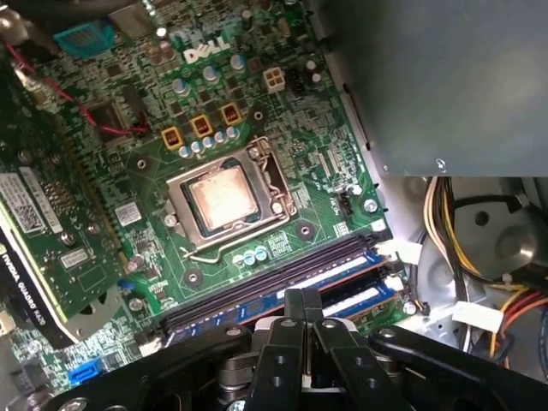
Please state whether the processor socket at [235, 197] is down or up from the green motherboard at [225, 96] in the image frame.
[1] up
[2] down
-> 2
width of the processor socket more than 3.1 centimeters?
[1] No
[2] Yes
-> 2
